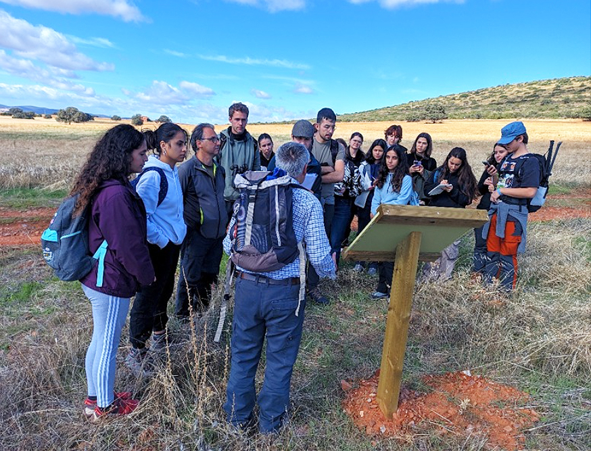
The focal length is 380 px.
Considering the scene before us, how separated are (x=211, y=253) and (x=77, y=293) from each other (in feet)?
6.21

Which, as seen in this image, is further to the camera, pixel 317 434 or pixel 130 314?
pixel 130 314

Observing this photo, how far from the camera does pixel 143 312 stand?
3250 millimetres

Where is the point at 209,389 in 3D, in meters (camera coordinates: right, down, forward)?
(-0.61, 1.17, 2.73)

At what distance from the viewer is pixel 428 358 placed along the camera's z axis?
12.2 ft

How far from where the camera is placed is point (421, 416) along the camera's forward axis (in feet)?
9.62

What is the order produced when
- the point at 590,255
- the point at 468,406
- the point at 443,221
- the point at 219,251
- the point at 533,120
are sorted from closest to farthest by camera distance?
the point at 443,221, the point at 468,406, the point at 219,251, the point at 590,255, the point at 533,120

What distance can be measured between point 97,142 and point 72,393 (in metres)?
1.93

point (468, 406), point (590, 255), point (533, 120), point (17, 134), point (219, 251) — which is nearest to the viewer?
point (468, 406)

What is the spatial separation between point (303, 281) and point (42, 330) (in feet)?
9.72

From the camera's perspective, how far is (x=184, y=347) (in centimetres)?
335

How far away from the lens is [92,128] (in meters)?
44.8

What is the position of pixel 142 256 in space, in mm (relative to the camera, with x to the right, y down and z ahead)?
(-975, 198, 2447)

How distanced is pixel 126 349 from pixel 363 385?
2090mm

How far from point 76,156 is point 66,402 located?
14.8 m

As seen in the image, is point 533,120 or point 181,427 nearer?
point 181,427

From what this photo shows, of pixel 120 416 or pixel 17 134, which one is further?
pixel 17 134

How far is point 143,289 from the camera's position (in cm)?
317

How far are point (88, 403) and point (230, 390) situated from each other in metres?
0.98

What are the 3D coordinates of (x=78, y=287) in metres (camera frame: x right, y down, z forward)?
(-2.72, 0.77, 4.82)

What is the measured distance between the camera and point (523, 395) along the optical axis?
3215mm

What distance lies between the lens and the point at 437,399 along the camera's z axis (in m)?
3.14

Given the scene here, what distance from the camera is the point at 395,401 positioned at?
9.32 feet
